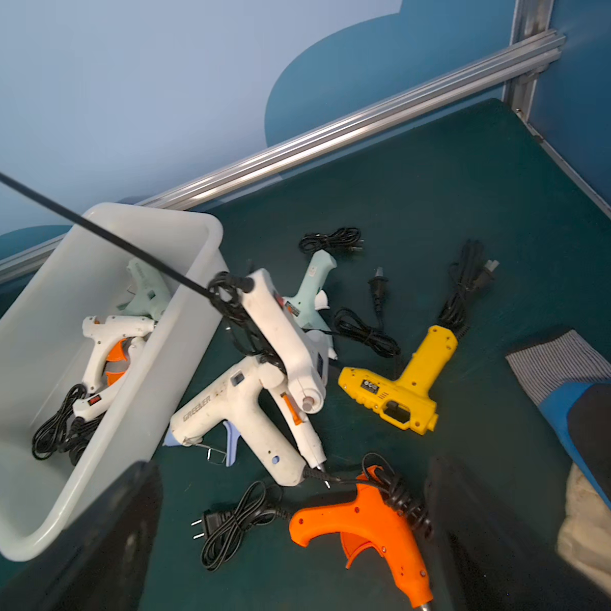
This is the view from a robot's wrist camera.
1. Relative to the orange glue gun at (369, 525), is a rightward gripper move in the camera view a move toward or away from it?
Toward.
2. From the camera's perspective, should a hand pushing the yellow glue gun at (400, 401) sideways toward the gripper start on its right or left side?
Right.
